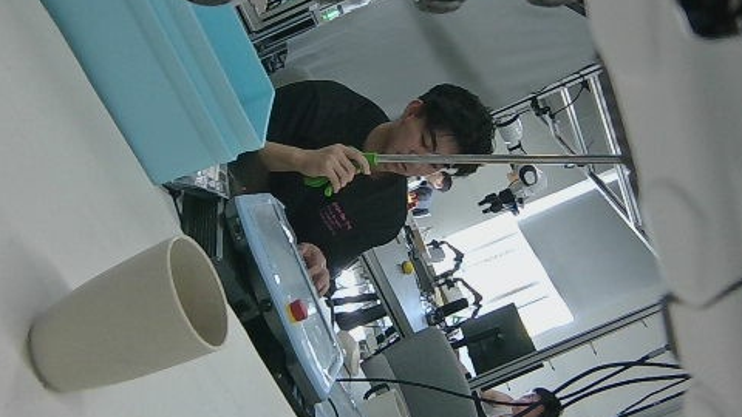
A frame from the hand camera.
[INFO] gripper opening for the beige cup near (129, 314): 7 centimetres
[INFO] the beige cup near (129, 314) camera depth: 42 centimetres
